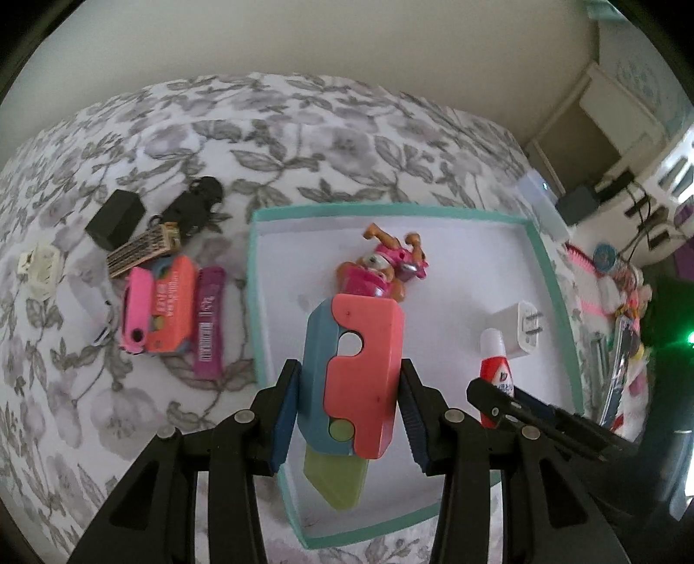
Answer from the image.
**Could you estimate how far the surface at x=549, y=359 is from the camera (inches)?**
8.6 in.

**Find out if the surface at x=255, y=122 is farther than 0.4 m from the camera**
No.

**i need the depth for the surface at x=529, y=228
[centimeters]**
24.4 cm.

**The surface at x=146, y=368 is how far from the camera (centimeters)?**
14.8 cm.

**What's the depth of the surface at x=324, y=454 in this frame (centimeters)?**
9.9 cm.

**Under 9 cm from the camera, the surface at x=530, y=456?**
Yes.

